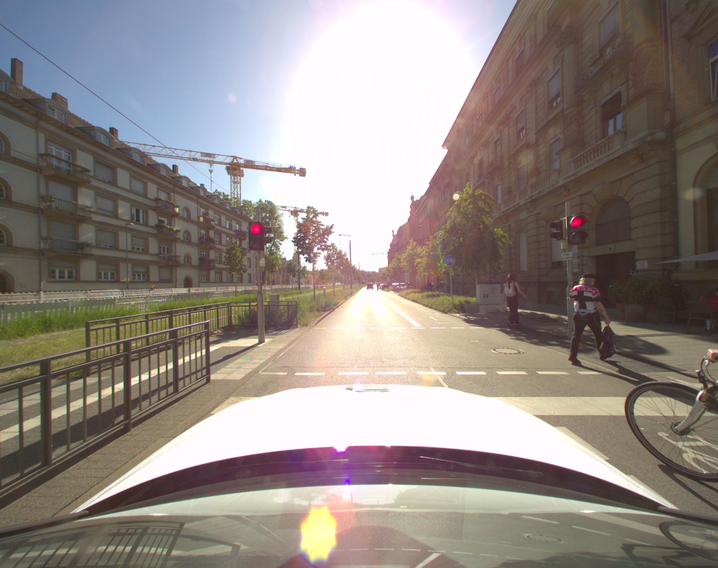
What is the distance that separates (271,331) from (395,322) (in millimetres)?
4668

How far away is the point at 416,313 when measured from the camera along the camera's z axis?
47.1 feet

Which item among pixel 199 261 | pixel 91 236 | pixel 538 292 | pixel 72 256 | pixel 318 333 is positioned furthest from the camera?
pixel 199 261

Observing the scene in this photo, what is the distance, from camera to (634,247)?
10.7 meters

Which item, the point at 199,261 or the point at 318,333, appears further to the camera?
the point at 199,261

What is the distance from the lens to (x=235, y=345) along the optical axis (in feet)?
22.6

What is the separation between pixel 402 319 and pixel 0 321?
15597mm

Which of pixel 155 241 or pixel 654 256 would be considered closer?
pixel 654 256

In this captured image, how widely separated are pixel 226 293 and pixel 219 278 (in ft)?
71.2

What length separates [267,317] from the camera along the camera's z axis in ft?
34.4

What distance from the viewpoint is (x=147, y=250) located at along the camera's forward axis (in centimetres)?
3050

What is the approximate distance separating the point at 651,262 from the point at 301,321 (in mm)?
13103

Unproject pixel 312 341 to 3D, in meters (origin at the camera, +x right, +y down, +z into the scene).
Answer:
(-1.40, 1.58, 7.28)

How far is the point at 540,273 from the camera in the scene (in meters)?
16.5

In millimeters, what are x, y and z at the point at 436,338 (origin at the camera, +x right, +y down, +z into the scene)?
(2042, 1556, 7592)

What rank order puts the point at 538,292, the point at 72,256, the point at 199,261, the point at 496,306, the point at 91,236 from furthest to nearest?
the point at 199,261 > the point at 91,236 > the point at 72,256 > the point at 538,292 > the point at 496,306

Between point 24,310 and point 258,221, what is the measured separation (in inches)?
469

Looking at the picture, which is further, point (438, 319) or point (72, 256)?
point (72, 256)

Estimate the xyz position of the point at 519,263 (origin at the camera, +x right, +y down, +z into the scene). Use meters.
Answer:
(11.09, -1.36, 19.19)

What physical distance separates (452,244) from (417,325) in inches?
293

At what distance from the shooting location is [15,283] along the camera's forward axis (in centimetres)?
1909

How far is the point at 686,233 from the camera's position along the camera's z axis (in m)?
8.89

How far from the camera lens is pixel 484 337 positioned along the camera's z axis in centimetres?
773
